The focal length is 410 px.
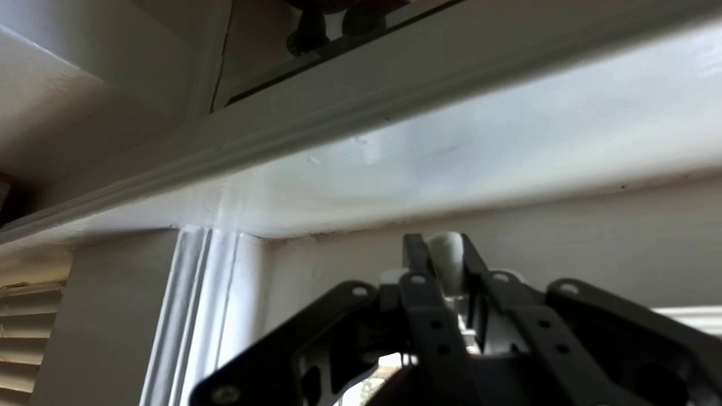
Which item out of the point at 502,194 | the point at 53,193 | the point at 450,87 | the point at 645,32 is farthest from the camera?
the point at 53,193

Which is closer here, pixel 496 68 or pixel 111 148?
pixel 496 68

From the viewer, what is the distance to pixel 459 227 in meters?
0.20

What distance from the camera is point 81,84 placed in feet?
0.80

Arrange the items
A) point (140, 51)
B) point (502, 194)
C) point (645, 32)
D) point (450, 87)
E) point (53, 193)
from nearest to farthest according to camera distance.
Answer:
1. point (645, 32)
2. point (450, 87)
3. point (502, 194)
4. point (140, 51)
5. point (53, 193)

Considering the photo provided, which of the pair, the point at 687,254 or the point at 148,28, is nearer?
the point at 687,254

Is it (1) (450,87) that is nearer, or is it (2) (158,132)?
(1) (450,87)

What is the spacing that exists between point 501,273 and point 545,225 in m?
0.06

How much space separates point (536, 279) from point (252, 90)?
0.663ft

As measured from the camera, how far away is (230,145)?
0.610ft

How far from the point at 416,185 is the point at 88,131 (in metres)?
0.25

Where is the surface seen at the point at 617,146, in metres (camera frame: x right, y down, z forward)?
(0.083, -0.019, 0.135)

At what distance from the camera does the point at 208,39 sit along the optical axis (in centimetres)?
30.4

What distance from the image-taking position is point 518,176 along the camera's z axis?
6.25 inches

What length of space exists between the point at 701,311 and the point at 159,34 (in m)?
0.32

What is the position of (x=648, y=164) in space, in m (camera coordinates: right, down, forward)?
(0.098, -0.014, 0.143)

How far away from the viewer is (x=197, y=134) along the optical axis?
25.6 cm

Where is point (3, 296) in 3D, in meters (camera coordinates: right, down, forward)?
(-0.347, 0.087, 0.399)

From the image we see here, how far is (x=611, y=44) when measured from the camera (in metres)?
0.10

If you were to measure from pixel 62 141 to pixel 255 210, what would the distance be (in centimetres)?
19.8

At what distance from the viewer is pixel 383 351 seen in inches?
4.87

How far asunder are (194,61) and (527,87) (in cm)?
25.5

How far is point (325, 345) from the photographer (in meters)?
0.10
